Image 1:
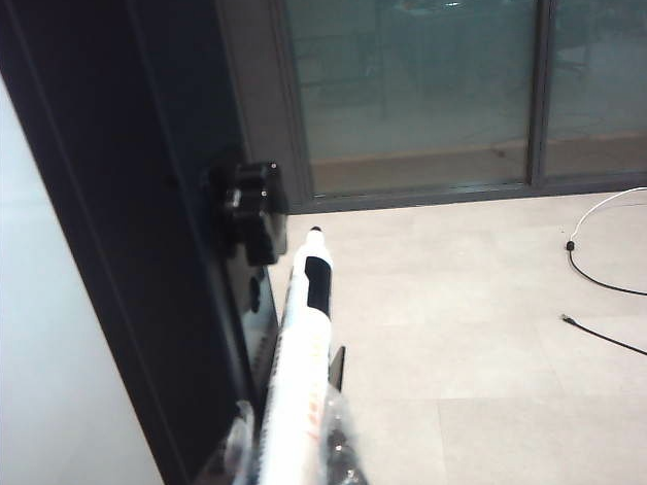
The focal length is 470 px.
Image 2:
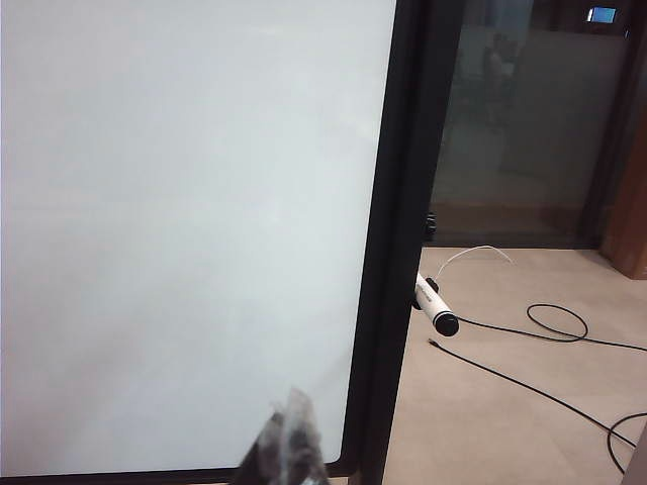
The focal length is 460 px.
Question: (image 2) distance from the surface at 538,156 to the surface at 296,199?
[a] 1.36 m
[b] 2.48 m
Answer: b

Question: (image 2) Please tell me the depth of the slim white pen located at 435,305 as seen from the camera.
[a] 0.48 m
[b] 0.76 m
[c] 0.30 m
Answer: c

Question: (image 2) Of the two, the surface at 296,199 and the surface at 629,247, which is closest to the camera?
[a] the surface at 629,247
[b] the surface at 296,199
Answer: b

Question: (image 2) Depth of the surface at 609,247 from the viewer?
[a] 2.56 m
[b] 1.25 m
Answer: a

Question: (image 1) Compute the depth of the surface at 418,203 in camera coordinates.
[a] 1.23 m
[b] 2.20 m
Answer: b

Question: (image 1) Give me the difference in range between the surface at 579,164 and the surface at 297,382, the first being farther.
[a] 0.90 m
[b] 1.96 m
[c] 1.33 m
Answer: b

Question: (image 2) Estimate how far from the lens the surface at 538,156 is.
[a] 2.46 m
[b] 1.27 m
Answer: a

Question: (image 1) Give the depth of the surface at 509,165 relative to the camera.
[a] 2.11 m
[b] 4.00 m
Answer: a

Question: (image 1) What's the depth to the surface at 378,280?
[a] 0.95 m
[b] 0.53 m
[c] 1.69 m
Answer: c

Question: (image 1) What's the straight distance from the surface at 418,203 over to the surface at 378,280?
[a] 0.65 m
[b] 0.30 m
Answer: a

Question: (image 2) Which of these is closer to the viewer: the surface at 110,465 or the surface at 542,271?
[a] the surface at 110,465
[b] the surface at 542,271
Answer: a

